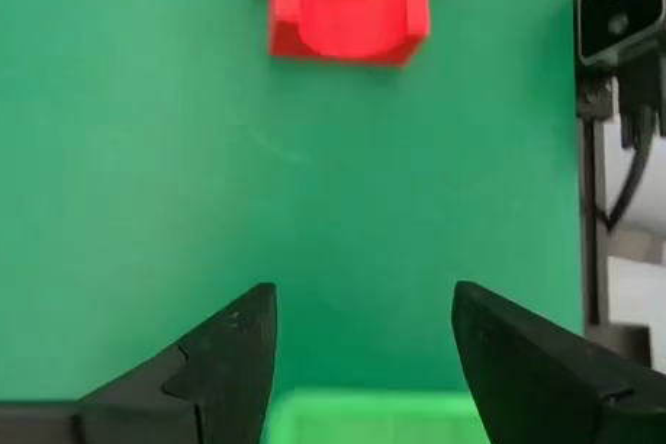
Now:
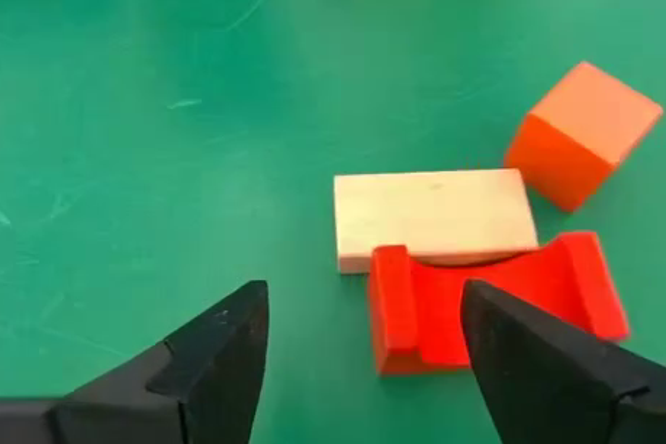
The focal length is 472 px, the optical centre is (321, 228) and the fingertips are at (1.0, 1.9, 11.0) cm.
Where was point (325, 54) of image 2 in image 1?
out of view
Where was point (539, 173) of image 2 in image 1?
out of view
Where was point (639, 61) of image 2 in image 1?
out of view
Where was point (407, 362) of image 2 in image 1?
[291, 40]
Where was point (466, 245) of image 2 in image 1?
out of view
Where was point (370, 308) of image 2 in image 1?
[269, 5]
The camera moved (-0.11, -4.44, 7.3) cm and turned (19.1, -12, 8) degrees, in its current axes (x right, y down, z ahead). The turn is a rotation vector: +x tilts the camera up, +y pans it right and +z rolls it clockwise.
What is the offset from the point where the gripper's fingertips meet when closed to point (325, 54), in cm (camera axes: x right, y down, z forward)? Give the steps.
Match in image 1: out of view, so can't triangulate
Depth ≈ 19.6 cm
Right of the camera = (x − centre x) × depth ÷ focal length = (325 − 321) × 19.6 ÷ 472 = 0.2 cm
Down from the camera = (y − centre y) × depth ÷ focal length = (54 − 228) × 19.6 ÷ 472 = -7.2 cm
Offset = (right, down, depth) − fingertips = (0.2, -7.2, 19.6) − (1.0, 1.9, 11.0) = (-0.8, -9.1, 8.6) cm
Would closing now pinch that exact spot? no
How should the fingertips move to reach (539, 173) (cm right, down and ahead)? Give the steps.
Match in image 1: out of view, so can't triangulate
Depth ≈ 15.6 cm
Right of the camera = (x − centre x) × depth ÷ focal length = (539 − 321) × 15.6 ÷ 472 = 7.2 cm
Down from the camera = (y − centre y) × depth ÷ focal length = (173 − 228) × 15.6 ÷ 472 = -1.8 cm
Offset = (right, down, depth) − fingertips = (7.2, -1.8, 15.6) − (1.0, 1.9, 11.0) = (6.2, -3.7, 4.6) cm
Would closing now pinch that exact spot? no
